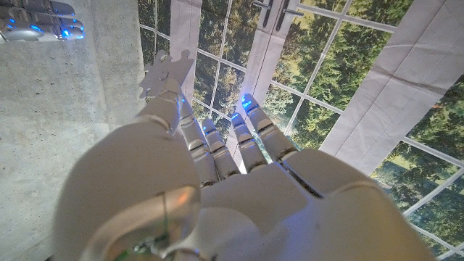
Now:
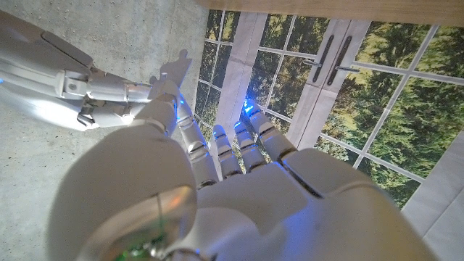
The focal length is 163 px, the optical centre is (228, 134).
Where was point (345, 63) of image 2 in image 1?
[291, 5]
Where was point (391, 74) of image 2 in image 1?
[328, 18]
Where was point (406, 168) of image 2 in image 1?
[332, 104]
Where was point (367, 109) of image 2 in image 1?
[308, 54]
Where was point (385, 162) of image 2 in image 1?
[319, 101]
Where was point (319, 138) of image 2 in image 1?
[270, 85]
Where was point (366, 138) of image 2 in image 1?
[306, 81]
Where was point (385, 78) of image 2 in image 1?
[323, 23]
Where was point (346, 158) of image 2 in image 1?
[291, 101]
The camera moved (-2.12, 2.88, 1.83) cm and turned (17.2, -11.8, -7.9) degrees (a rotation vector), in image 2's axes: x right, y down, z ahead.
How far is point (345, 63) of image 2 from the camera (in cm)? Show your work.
In image 1: (291, 5)
Lens distortion: small, but non-square pixels can throw off triangulation
Depth by eye ≈ 45.5 cm
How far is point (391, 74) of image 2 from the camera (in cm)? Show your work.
In image 1: (328, 18)
Lens distortion: small, but non-square pixels can throw off triangulation
Depth by eye ≈ 39.5 cm
